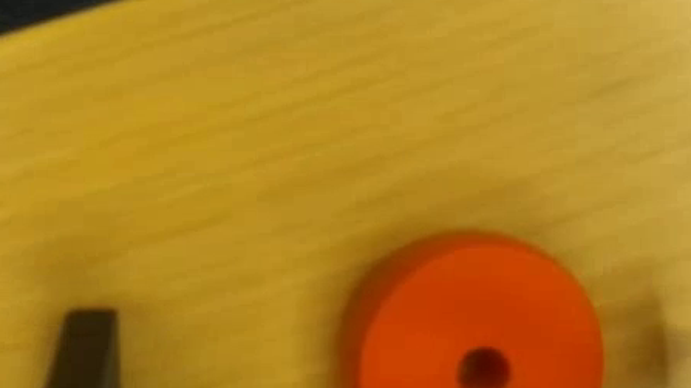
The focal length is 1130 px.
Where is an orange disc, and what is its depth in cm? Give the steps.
Position in the image: (472, 322)
Edge pixels: (350, 387), (598, 332)
Apparent span = √((598 − 350)² + (387 − 332)²) = 254 px
Real span ≈ 3.6 cm
Depth = focal length × real span / apparent span = 1130 × 3.6 / 254 = 16.0 cm
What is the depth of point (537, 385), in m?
0.16
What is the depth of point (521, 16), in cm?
16.3
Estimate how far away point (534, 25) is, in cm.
16.3
